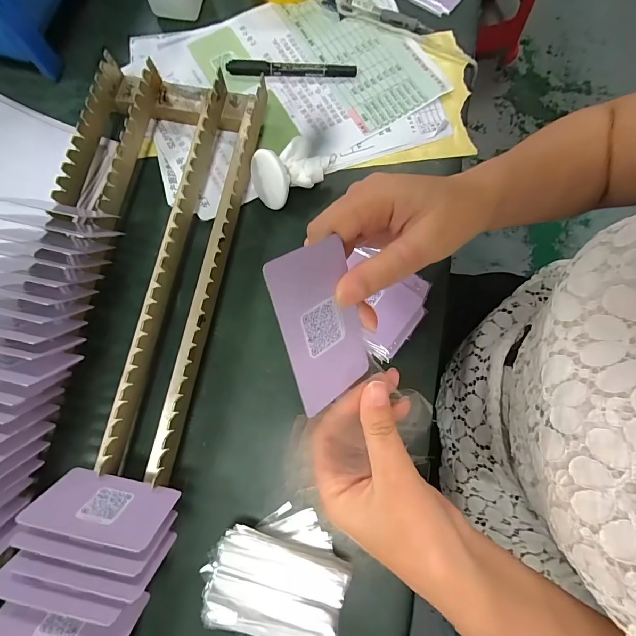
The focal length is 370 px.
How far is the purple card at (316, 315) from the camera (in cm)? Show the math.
Opposite edges: (299, 248), (343, 393)
Real size ≈ 8.0 cm
Size in the image = √((343 - 299)² + (393 - 248)²) = 152 px
Distance = focal length × real size / size in the image = 370 × 8.0 / 152 = 19.5 cm
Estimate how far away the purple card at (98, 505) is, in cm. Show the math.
Opposite edges: (16, 521), (179, 492)
Real size ≈ 11.4 cm
Size in the image = √((179 - 16)² + (521 - 492)²) = 166 px
Distance = focal length × real size / size in the image = 370 × 11.4 / 166 = 25.4 cm
